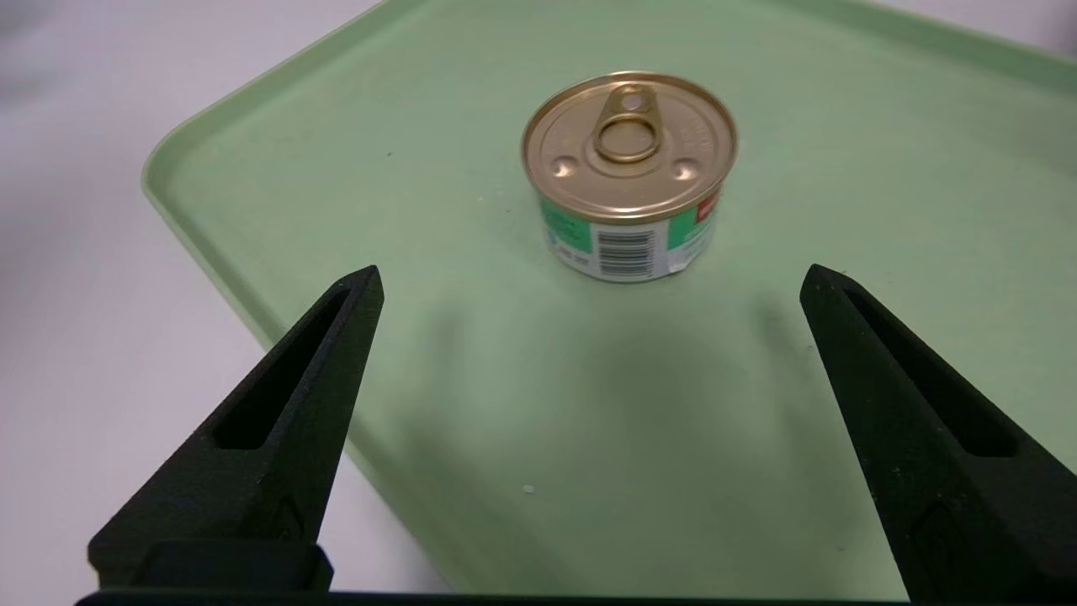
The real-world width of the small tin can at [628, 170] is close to 6.2 centimeters.
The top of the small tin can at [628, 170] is 3.8 centimeters above the tabletop.
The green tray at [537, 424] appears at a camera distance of 16.0 centimeters.
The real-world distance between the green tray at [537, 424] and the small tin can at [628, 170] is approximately 8.1 centimeters.
